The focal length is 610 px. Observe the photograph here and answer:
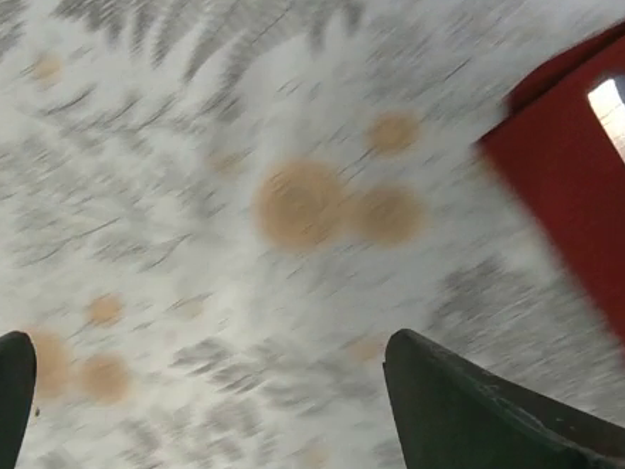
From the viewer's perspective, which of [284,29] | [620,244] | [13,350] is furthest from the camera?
[284,29]

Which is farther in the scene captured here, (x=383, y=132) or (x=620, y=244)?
(x=383, y=132)

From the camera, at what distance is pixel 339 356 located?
312 mm

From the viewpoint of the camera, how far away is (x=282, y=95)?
30.6 centimetres

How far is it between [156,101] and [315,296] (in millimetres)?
128

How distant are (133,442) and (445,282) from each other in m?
0.185

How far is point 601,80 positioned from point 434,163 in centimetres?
7.4

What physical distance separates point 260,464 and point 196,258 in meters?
0.114

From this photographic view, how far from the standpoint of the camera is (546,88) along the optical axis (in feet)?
0.960

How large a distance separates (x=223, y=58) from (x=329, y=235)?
4.04 inches

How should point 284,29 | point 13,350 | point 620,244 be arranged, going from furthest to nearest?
point 284,29
point 620,244
point 13,350

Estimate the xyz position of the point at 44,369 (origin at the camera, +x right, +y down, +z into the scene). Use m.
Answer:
(-0.150, 0.075, 0.321)

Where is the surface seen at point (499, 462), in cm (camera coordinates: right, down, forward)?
(2.7, 3.4, 9.4)

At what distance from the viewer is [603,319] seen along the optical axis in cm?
30.2

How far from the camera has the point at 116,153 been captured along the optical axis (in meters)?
0.313

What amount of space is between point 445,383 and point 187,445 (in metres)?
0.239

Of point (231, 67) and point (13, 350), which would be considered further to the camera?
point (231, 67)

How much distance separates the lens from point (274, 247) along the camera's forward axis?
1.019ft

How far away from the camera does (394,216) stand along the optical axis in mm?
306

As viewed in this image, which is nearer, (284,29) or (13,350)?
(13,350)

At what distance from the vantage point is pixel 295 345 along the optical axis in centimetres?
31.3

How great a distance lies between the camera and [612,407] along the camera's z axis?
12.03 inches

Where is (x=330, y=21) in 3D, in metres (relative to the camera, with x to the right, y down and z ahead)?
(0.007, -0.101, 0.303)
